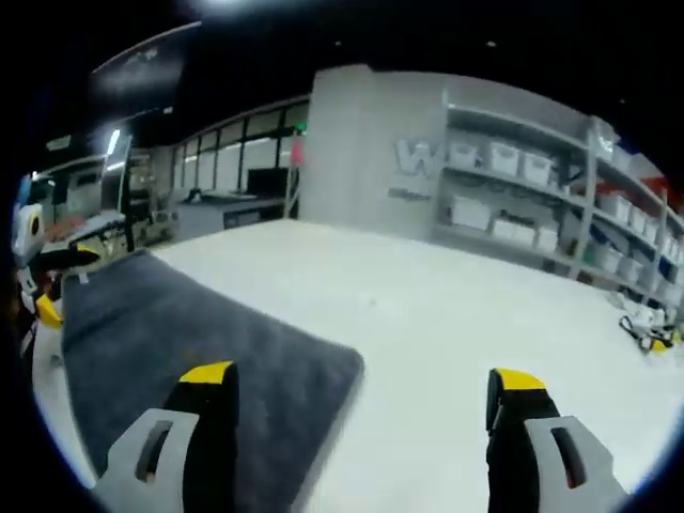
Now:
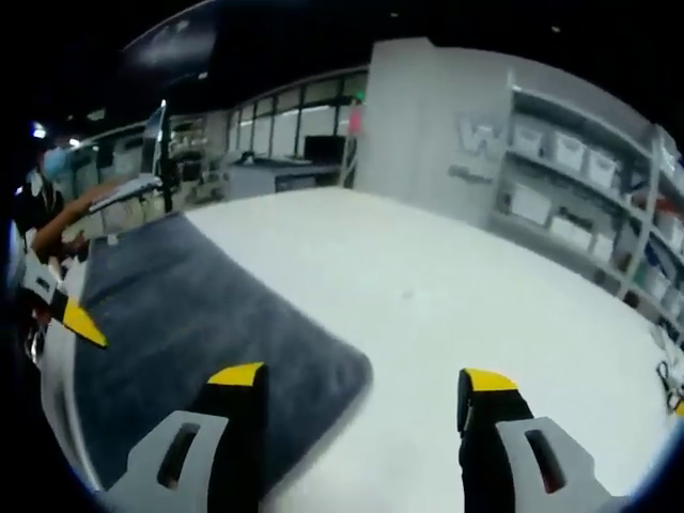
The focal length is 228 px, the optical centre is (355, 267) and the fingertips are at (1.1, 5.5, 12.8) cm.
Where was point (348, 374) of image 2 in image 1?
[344, 365]
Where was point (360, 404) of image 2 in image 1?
[359, 388]
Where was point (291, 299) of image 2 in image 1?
[276, 316]
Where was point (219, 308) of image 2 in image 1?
[215, 331]
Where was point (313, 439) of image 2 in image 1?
[325, 430]
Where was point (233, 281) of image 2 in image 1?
[222, 307]
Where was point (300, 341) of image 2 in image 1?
[296, 348]
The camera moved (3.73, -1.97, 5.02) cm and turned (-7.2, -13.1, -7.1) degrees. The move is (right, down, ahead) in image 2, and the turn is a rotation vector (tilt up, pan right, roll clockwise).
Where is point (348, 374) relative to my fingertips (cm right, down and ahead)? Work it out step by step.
In image 1: (344, 365)
Lens distortion: small
With the camera's turn undone = (344, 365) rotated by (7.2, 13.1, 7.1) degrees = (386, 335)
Disparity in y = 335 - 374 = -39 px
Pixels from centre = 335 - 267 = 68 px
Depth = (focal length · move down - pixels from centre · move ahead) / disparity = (228 · (-1.97) - 68 · 5.02) / (-39) = (-449.16 - 341.36) / (-39) = -790.52 / (-39) = 20.3 cm
Right of the camera ≈ -0.7 cm
Down from the camera ≈ 10.2 cm
Offset = (right, down, depth) - fingertips = (-0.7, 10.2, 20.3) - (1.1, 5.5, 12.8) = (-1.8, 4.7, 7.5) cm
If I closed now, would that point be between the fingertips? no
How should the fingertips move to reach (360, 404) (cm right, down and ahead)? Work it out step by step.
In image 1: (359, 388)
Lens distortion: too large to triangulate
Estimated depth ≈ 17.0 cm
Right of the camera ≈ 0.4 cm
Down from the camera ≈ 11.7 cm
Offset = (right, down, depth) - fingertips = (0.4, 11.7, 17.0) - (1.1, 5.5, 12.8) = (-0.7, 6.2, 4.2) cm
If I closed now, would that point be between the fingertips? no
